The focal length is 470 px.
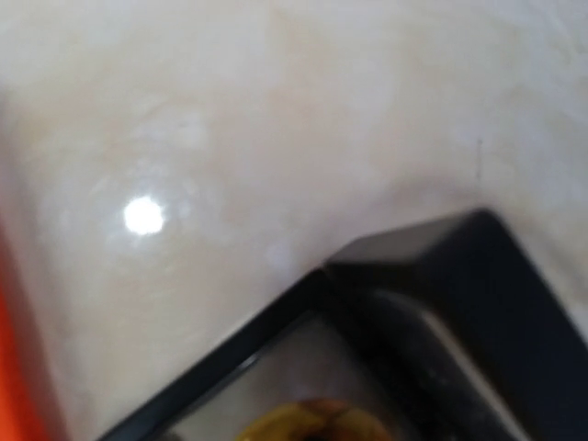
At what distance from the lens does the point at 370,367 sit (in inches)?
4.22

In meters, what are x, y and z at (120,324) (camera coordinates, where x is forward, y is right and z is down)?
(0.107, -0.040, 0.025)

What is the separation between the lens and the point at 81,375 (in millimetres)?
105

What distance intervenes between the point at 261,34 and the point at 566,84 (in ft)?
0.311

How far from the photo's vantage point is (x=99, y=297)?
0.353 ft

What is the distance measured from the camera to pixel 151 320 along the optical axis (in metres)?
0.109

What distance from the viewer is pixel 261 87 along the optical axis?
119mm

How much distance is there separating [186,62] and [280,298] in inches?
2.56

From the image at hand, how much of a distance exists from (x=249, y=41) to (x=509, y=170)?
80 millimetres

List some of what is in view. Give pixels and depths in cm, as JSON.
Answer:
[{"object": "yellowish blob", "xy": [308, 418], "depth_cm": 10.0}]

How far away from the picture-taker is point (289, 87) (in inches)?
4.71

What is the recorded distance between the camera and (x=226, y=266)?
0.112 metres

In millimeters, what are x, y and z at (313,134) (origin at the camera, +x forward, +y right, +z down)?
(119, 6, -22)

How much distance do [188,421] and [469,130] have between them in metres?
0.105

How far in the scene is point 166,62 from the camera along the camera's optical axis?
0.117 meters

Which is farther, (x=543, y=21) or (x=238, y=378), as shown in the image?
(x=543, y=21)
